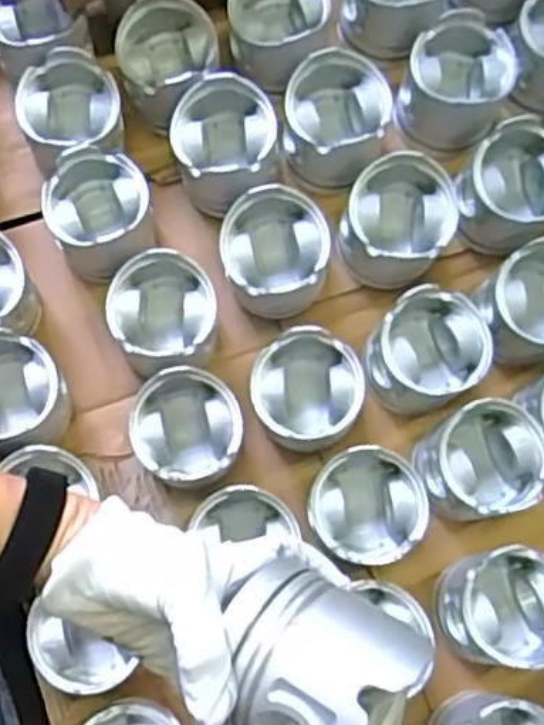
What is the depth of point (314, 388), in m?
0.69
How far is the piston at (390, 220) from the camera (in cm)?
74.8
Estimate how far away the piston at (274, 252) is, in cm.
74.1
